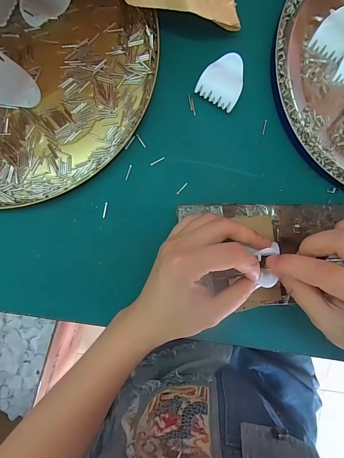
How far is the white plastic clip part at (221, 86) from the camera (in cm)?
27.2
